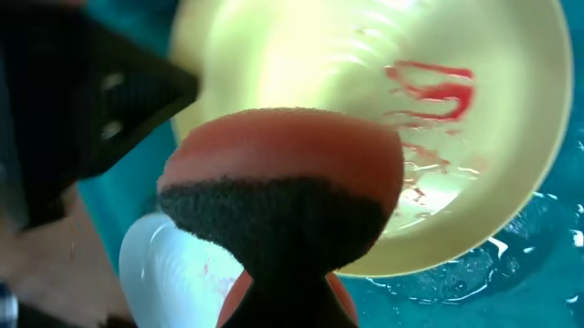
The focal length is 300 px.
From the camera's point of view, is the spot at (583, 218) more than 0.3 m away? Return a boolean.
False

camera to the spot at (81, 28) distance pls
0.089 m

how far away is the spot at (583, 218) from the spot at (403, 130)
0.088 m

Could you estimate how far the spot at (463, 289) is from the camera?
0.172 m

